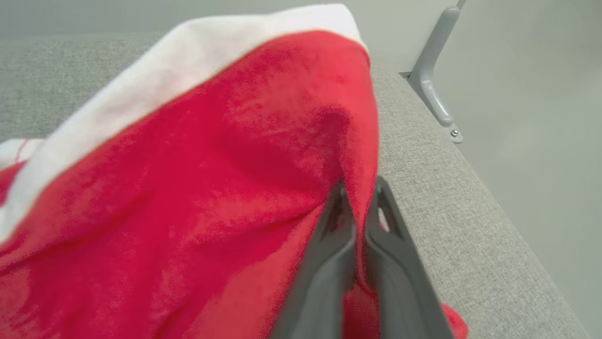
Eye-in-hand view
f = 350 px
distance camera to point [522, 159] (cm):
79
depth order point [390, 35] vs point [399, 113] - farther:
point [390, 35]
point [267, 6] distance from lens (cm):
54
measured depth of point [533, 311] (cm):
17
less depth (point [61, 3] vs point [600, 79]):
point [61, 3]
